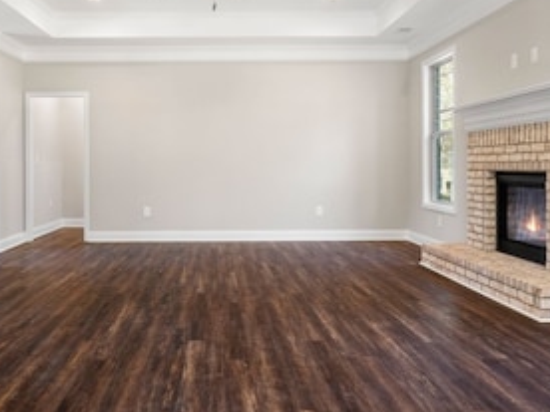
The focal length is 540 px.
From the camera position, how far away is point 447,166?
6.92 m

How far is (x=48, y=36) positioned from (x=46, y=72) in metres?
0.93

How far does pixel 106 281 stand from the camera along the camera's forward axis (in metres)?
4.98

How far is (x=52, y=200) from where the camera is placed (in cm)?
871

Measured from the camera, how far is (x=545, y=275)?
4335mm

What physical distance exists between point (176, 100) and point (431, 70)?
3471 mm

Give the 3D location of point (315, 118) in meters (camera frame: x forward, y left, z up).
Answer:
(7.64, -0.54, 1.27)

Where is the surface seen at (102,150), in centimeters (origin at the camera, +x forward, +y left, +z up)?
(739, 248, 81)

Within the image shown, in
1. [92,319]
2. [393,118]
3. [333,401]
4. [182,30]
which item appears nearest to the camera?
[333,401]

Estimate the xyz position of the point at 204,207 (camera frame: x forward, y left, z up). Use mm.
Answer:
(7592, 1046, -11)

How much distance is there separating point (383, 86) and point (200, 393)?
6045mm

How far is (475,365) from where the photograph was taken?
3052 millimetres

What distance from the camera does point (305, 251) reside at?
684 centimetres

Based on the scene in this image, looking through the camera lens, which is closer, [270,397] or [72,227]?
[270,397]

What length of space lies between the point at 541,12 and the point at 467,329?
278 cm

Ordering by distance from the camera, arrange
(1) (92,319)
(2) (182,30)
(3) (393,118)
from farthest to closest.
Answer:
(3) (393,118) → (2) (182,30) → (1) (92,319)

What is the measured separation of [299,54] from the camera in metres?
7.48

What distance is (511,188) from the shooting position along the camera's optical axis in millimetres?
5301

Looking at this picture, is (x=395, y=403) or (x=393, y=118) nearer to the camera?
(x=395, y=403)

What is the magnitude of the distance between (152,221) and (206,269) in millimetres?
2248

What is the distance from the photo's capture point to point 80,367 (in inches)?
112

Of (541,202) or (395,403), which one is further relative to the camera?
(541,202)

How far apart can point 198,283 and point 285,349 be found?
1888mm
